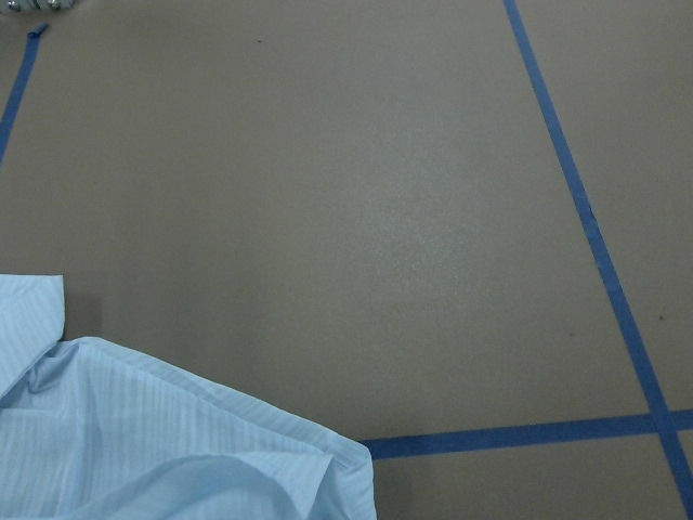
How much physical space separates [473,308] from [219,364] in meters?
0.149

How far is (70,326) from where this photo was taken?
0.290 metres

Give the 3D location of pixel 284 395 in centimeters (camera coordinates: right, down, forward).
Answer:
(-3.4, 7.4, 27.1)

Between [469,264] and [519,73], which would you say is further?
[519,73]

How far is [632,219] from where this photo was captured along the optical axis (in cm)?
32.4

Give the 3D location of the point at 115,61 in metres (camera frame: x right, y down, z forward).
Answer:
(-0.185, -0.157, 0.398)

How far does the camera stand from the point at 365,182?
33.9 cm

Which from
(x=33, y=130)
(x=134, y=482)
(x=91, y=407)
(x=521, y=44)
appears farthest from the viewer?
(x=521, y=44)

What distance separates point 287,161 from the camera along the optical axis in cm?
34.8

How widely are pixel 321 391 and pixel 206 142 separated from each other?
197 millimetres

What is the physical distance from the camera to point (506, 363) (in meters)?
0.278

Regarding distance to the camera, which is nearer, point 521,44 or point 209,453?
point 209,453

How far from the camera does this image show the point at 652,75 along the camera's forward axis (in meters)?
0.389

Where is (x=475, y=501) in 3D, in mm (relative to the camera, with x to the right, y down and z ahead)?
(62, 118, 244)

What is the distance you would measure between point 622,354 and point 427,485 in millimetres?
132

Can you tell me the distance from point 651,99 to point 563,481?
291 millimetres

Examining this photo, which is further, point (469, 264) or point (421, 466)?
point (469, 264)

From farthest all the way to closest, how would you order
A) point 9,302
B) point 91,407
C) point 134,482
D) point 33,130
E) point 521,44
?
point 521,44 > point 33,130 > point 9,302 > point 91,407 > point 134,482

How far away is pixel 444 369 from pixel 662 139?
240mm

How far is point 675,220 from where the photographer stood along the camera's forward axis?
32.3 cm

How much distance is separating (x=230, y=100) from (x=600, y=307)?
292 mm

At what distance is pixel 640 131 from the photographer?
14.21 inches

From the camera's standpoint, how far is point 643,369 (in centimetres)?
27.6
